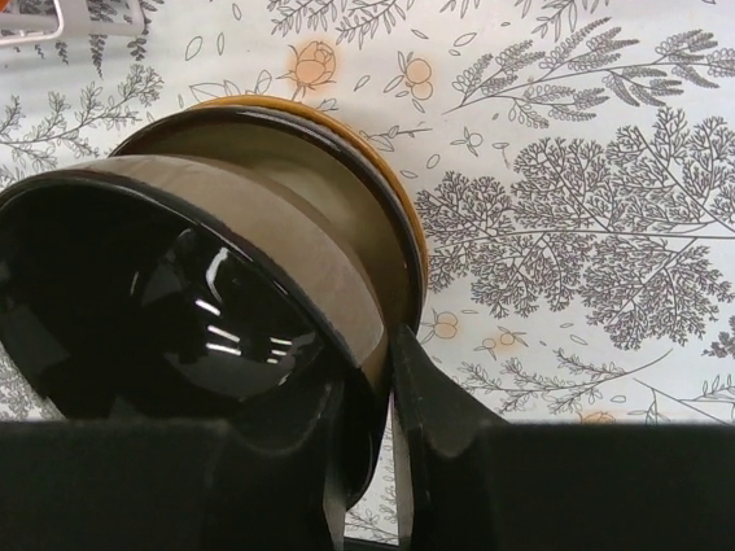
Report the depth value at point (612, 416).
25.2 cm
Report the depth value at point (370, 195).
14.8 cm
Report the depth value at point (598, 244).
22.0 cm
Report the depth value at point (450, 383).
9.7 cm
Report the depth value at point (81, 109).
24.7 cm
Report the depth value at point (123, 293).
16.1 cm
